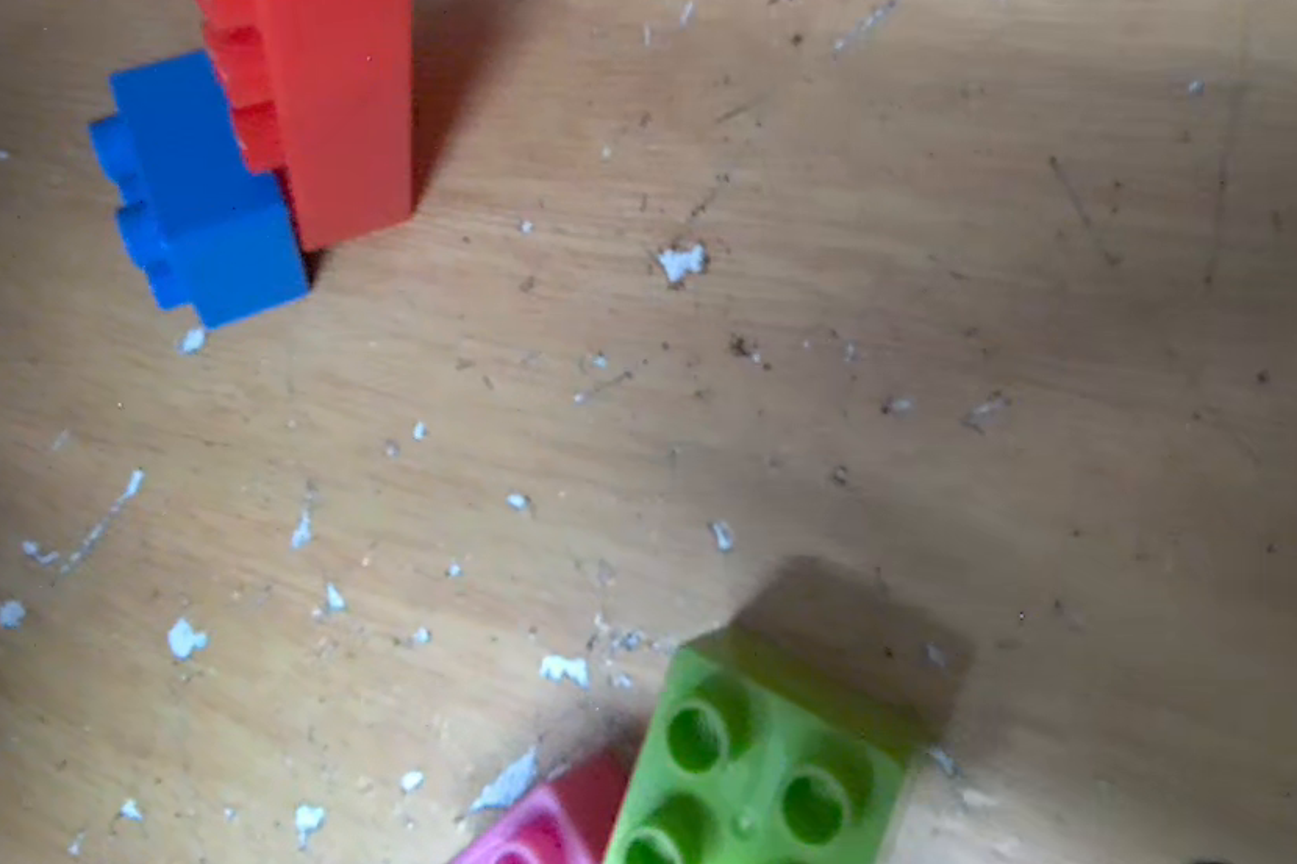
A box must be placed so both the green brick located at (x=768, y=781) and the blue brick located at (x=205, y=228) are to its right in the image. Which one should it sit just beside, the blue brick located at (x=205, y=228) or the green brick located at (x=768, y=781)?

the blue brick

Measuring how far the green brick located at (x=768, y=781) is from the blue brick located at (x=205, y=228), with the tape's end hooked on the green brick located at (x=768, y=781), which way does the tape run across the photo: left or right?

left

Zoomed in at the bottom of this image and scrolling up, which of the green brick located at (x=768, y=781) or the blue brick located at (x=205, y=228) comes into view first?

the green brick

